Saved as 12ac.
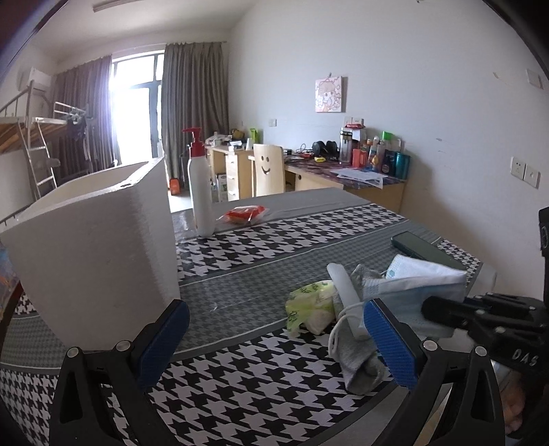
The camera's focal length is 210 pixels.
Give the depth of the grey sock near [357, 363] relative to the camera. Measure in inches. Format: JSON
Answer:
{"answer_in": 5.9}
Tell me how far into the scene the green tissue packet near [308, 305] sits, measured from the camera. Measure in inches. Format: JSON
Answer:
{"answer_in": 8.5}
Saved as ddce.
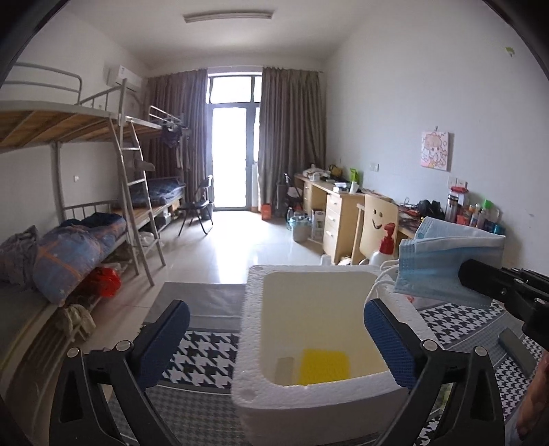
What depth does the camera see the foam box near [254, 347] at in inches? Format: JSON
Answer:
{"answer_in": 5.6}
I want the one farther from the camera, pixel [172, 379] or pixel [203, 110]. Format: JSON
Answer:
{"answer": "pixel [203, 110]"}
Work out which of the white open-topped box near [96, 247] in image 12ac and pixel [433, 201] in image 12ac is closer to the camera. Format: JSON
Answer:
{"answer": "white open-topped box near [96, 247] in image 12ac"}
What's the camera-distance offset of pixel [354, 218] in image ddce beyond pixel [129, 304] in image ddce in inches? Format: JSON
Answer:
{"answer_in": 18.9}
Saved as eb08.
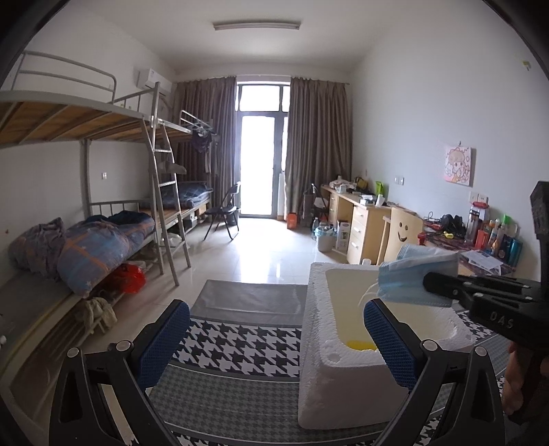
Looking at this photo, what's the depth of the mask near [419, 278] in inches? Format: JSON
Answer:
{"answer_in": 6.3}
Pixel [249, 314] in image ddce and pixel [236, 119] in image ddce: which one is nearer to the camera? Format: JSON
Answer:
{"answer": "pixel [249, 314] in image ddce"}
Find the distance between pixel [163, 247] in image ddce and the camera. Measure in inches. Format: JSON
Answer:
{"answer_in": 90.9}
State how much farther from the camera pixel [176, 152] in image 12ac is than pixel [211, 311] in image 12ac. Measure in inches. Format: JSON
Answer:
{"answer_in": 113.8}
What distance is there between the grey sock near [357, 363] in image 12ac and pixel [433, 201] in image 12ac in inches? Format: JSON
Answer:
{"answer_in": 45.6}
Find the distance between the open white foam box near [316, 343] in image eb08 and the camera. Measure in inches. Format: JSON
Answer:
{"answer_in": 6.4}
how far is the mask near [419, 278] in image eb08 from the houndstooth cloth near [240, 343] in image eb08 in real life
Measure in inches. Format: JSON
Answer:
{"answer_in": 11.7}
